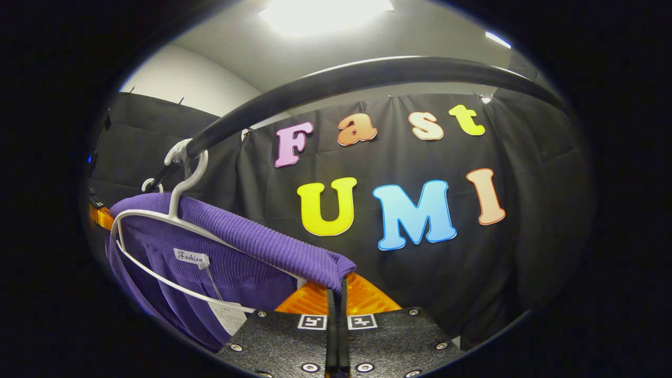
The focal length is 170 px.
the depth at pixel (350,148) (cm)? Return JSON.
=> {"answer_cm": 86.4}
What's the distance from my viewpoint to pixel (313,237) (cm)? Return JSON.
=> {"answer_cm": 77.7}
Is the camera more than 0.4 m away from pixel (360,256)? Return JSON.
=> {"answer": true}
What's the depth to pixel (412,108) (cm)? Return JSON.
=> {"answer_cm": 81.9}
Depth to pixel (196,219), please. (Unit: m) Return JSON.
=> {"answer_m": 0.113}
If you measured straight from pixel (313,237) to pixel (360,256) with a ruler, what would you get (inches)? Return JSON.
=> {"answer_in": 9.7}
